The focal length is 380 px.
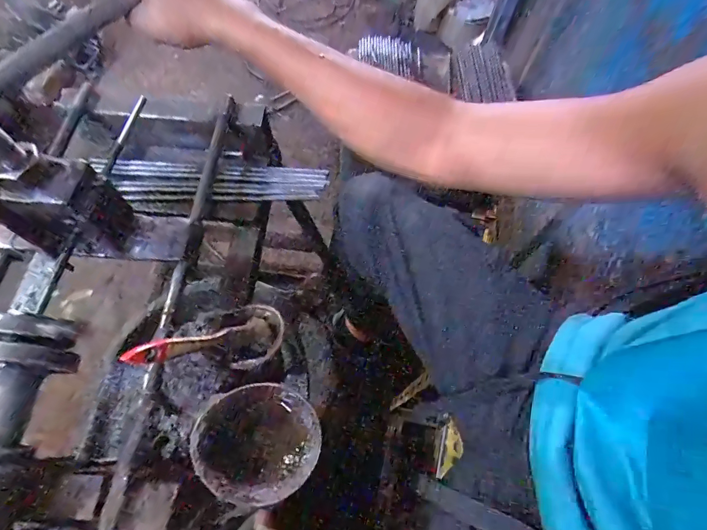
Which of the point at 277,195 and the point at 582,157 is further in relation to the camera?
the point at 277,195

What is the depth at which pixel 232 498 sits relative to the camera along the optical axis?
377 millimetres

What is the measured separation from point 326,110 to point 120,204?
236 millimetres

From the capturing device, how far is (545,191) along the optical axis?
34.5 centimetres

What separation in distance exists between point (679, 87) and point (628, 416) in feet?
0.889

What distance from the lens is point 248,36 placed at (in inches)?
14.13

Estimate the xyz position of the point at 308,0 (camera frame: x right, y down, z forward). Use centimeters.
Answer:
(-25.1, -146.3, 212.0)

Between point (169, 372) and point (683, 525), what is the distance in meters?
0.481

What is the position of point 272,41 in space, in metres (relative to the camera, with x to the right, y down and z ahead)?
(-0.075, -0.208, 0.357)

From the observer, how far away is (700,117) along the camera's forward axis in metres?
0.269

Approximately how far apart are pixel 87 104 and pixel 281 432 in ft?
1.682

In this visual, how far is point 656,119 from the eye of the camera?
275 mm

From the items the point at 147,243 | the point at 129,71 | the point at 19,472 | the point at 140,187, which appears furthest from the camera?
the point at 140,187

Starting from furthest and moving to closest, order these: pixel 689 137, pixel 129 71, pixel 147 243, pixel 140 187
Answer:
pixel 140 187, pixel 129 71, pixel 147 243, pixel 689 137

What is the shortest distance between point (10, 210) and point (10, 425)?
19.3 centimetres

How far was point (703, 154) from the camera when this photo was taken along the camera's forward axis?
287mm

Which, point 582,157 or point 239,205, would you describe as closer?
point 582,157

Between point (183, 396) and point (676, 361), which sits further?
point (183, 396)

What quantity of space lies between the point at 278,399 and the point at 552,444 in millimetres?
287

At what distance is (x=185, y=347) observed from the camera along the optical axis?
38.6cm

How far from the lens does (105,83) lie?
20.33 inches

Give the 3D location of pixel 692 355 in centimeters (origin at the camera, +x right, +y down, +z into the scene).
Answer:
(28.9, 7.7, 32.8)

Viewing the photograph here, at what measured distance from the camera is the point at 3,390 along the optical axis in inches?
13.11
